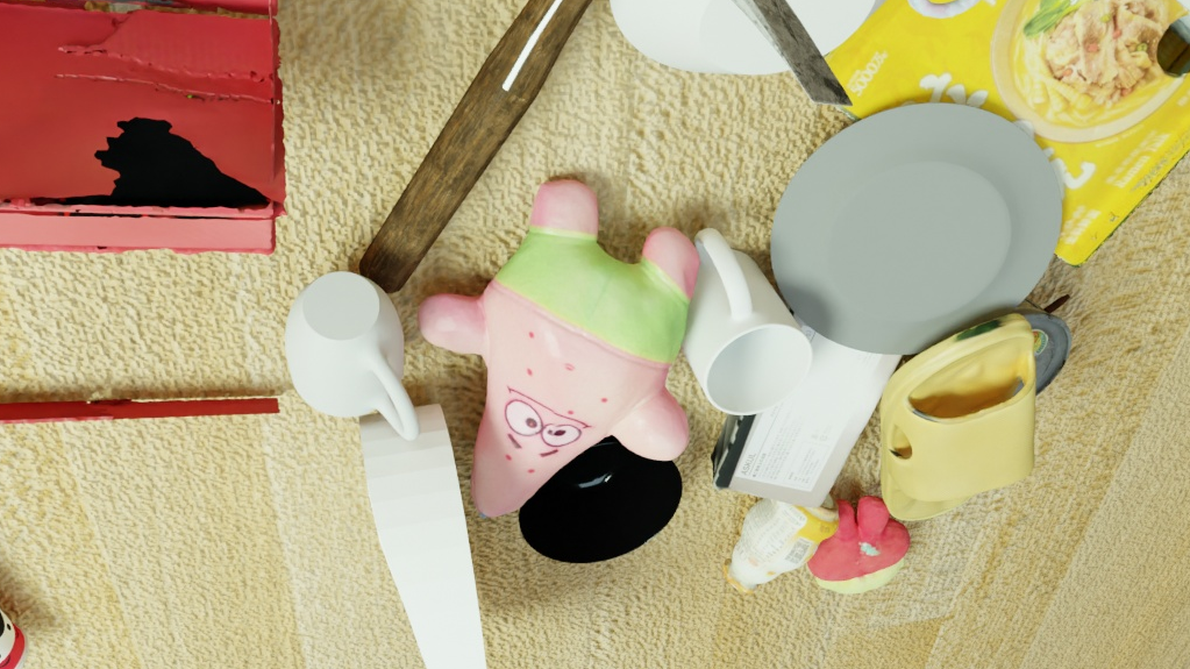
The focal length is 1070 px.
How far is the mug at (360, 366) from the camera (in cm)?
63.3
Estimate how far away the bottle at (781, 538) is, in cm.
88.5
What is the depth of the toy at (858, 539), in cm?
93.3
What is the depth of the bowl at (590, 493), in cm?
80.1
